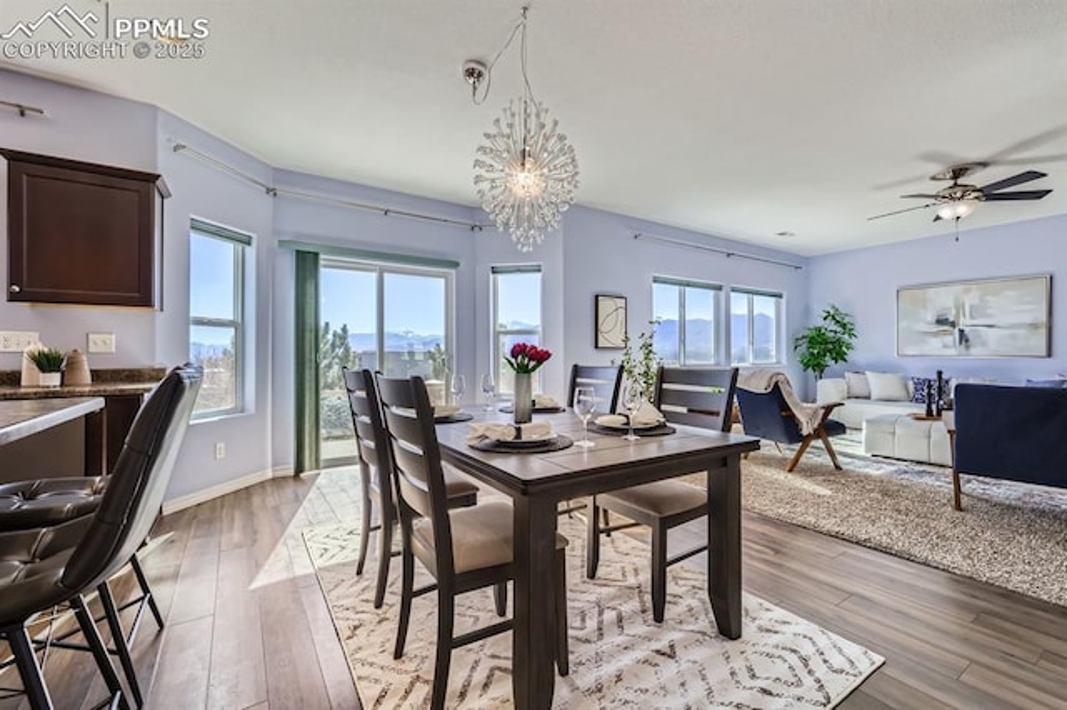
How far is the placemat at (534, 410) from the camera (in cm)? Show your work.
Opposite edges: (497, 409), (566, 409)
Actual size: about 37.6 cm
Apparent size = 566 - 497 = 69 px
Focal length: about 480 px
Distance = focal length * actual size / apparent size = 480 * 37.6 / 69 = 261.6 cm
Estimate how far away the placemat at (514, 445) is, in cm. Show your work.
Opposite edges: (469, 446), (573, 443)
Actual size: about 35.9 cm
Apparent size = sqrt((573 - 469)^2 + (446 - 443)^2) = 104 px
Distance = focal length * actual size / apparent size = 480 * 35.9 / 104 = 165.7 cm
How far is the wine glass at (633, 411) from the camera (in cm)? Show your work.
Opposite edges: (635, 382), (628, 440)
Actual size: about 24.3 cm
Apparent size = sqrt((635 - 628)^2 + (440 - 382)^2) = 58 px
Distance = focal length * actual size / apparent size = 480 * 24.3 / 58 = 201.1 cm
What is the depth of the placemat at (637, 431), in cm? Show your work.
Opposite edges: (587, 428), (676, 431)
Actual size: about 36.4 cm
Apparent size = sqrt((676 - 587)^2 + (431 - 428)^2) = 89 px
Distance = focal length * actual size / apparent size = 480 * 36.4 / 89 = 196.3 cm
